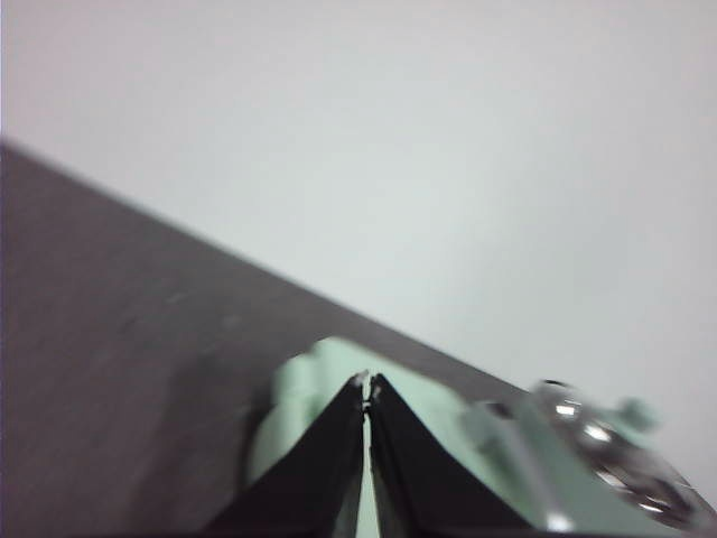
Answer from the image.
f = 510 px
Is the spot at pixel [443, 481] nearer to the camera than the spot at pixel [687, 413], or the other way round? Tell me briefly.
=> The spot at pixel [443, 481] is in front.
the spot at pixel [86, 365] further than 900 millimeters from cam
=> No
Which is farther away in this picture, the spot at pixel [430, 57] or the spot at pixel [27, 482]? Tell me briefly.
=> Farther: the spot at pixel [430, 57]
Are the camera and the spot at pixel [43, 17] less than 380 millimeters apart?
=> No
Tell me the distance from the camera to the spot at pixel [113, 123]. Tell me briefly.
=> Looks like 649 millimeters.
